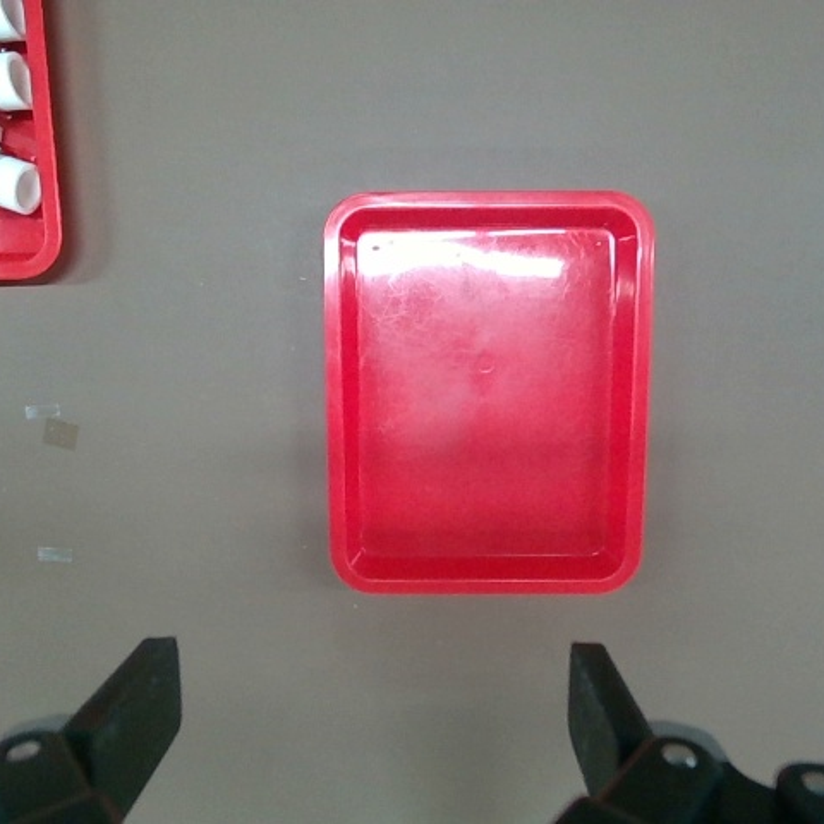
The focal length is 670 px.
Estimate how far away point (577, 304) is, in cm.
56.2
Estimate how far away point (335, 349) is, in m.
0.543
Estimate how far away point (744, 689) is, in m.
0.609
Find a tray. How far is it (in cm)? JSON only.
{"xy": [486, 313], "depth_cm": 56.5}
